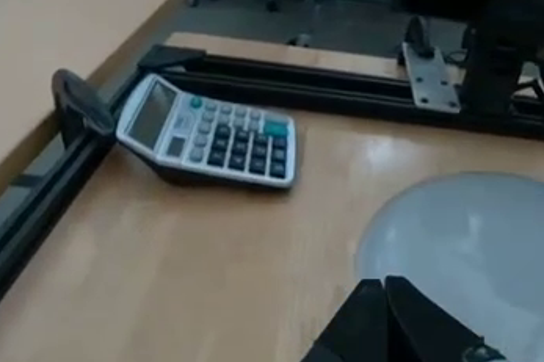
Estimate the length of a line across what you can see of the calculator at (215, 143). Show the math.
Real size ≈ 14.4 cm
Edge pixels: (121, 114), (295, 168)
Size in pixels = √((295 - 121)² + (168 - 114)²) = 182 px
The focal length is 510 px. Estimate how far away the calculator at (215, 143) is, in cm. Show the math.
Distance = focal length · real size / size in pixels = 510 · 14.4 / 182 = 40.4 cm
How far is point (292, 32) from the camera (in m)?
2.952
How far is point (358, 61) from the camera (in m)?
0.668
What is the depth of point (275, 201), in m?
0.412
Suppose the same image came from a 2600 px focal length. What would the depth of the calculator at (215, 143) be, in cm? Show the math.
Distance = focal length · real size / size in pixels = 2600 · 14.4 / 182 = 205.7 cm
